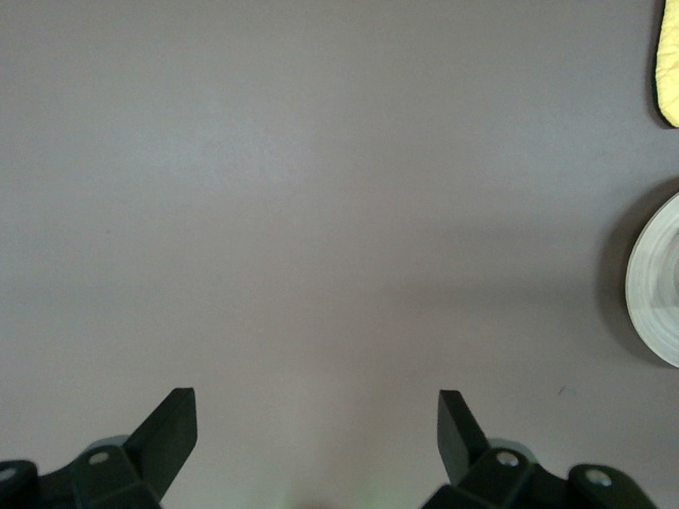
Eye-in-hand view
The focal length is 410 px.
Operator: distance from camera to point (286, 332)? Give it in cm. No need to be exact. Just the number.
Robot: 65
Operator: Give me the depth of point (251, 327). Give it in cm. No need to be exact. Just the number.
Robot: 65
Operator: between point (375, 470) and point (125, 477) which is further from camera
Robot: point (375, 470)
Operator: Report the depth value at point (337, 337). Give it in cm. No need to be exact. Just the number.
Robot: 65
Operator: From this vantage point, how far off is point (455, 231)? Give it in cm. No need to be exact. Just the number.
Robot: 61
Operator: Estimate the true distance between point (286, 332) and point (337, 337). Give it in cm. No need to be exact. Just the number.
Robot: 8
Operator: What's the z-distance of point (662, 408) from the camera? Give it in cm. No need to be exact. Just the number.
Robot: 65
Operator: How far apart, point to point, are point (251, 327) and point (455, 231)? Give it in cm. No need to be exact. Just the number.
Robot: 35
